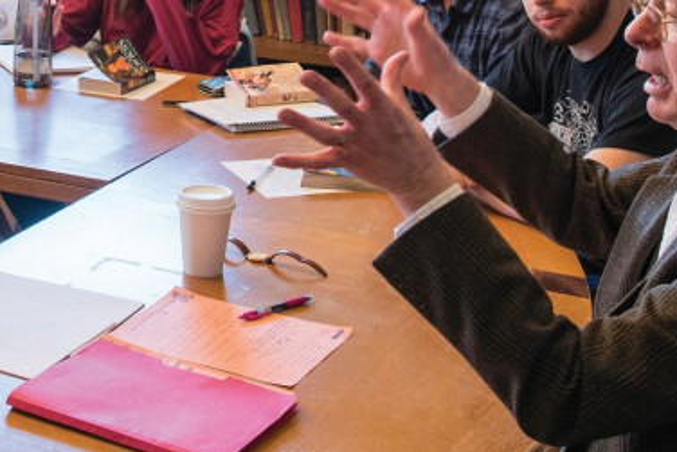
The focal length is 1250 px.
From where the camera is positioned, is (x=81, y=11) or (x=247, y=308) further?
(x=81, y=11)

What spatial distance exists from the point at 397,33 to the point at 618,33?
2.88ft

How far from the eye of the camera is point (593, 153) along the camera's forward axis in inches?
89.6

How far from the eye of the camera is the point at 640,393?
1.19 metres

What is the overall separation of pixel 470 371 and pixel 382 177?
0.41m

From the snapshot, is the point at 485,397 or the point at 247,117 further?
the point at 247,117

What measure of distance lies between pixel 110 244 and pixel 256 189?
0.37 metres

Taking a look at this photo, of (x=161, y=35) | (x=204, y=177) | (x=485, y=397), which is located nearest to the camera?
(x=485, y=397)

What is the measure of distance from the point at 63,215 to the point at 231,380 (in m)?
0.66

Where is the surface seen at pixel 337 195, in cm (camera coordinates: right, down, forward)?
(0, -5, 222)

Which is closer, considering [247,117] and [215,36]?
[247,117]

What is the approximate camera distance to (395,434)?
1408 millimetres

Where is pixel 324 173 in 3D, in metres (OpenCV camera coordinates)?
(-0.02, -0.09, 2.28)

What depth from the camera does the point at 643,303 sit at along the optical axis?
1.25 meters

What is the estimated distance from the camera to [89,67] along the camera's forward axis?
120 inches

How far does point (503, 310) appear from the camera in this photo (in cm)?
121

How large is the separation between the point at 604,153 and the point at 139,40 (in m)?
1.54

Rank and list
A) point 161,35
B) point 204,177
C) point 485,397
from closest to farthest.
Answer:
point 485,397, point 204,177, point 161,35

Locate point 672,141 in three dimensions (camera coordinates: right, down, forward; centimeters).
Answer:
(61, -15, 225)

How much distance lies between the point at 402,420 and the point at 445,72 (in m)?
0.46

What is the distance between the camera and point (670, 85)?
1.48 meters

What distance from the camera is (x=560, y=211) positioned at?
1.79 metres

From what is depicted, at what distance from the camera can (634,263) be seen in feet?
5.09
